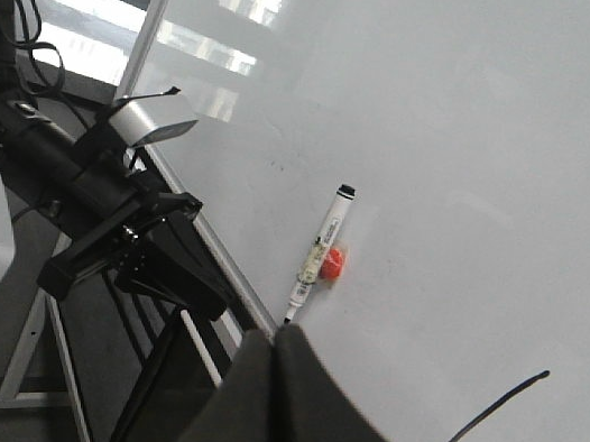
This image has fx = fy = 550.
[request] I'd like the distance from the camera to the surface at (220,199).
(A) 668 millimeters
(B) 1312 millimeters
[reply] (A) 668 millimeters
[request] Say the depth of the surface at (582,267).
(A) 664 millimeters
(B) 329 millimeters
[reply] (B) 329 millimeters
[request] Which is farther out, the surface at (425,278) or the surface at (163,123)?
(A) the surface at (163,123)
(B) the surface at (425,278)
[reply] (B) the surface at (425,278)
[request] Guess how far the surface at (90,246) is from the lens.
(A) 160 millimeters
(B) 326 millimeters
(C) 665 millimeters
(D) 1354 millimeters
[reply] (B) 326 millimeters
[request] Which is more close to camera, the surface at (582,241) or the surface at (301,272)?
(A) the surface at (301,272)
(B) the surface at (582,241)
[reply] (B) the surface at (582,241)
